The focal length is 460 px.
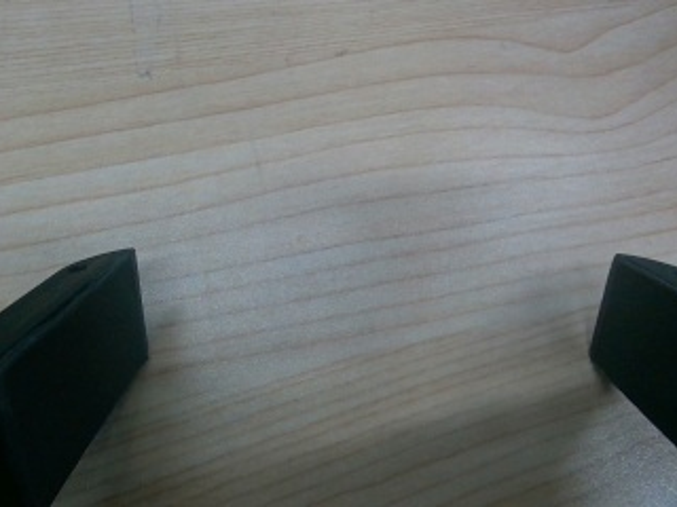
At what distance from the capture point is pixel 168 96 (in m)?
0.12

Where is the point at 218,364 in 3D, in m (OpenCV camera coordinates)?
(-0.025, 0.023, 0.095)

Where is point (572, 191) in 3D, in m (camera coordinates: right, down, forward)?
(0.057, -0.015, 0.114)

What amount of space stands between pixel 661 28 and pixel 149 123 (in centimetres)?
15.1

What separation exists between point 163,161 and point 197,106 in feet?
0.06

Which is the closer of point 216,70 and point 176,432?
point 176,432

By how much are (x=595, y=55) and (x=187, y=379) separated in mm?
140

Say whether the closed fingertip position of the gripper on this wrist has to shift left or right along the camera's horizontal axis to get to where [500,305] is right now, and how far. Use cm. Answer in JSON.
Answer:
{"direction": "right", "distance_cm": 2.9}

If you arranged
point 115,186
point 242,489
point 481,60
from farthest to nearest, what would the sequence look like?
point 481,60, point 115,186, point 242,489

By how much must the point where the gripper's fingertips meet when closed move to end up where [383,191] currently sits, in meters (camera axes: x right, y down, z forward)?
(0.004, -0.017, 0.001)

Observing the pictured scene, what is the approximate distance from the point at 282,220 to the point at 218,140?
2.9 cm

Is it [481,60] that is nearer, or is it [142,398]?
[142,398]

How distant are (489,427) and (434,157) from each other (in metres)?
0.07

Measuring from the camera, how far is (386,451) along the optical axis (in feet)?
0.29

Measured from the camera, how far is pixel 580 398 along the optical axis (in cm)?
9.4

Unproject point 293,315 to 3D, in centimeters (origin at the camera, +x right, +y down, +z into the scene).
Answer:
(-1.0, 1.3, 9.9)

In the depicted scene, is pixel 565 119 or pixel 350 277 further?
pixel 565 119

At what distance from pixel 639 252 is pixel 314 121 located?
85 mm

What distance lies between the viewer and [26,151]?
0.12 metres

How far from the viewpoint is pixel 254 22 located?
0.446 ft

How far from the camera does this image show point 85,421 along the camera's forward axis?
66mm

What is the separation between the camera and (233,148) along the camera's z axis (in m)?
0.12

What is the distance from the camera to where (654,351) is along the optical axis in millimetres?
74

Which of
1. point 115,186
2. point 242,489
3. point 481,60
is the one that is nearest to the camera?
point 242,489

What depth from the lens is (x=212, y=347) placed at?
3.77 inches

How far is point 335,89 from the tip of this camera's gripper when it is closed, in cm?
5.0

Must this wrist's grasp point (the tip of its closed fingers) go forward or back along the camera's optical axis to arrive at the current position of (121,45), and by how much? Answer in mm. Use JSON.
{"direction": "forward", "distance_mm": 19}
